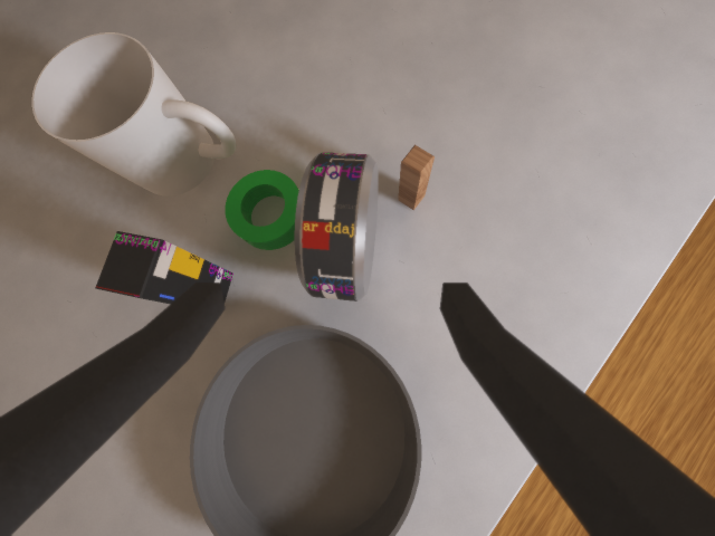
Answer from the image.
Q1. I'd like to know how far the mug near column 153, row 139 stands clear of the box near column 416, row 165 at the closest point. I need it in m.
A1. 0.115

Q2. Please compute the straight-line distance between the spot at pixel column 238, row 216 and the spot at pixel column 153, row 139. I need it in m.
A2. 0.067

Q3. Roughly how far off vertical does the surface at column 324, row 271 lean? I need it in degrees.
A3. 38

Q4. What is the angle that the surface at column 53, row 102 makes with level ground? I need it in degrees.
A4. 89

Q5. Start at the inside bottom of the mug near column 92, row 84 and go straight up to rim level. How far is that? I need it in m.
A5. 0.074

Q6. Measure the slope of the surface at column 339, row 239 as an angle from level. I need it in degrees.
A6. 26

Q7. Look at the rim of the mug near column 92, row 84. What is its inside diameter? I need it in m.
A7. 0.074

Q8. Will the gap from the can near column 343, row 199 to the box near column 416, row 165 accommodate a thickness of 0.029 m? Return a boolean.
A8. false

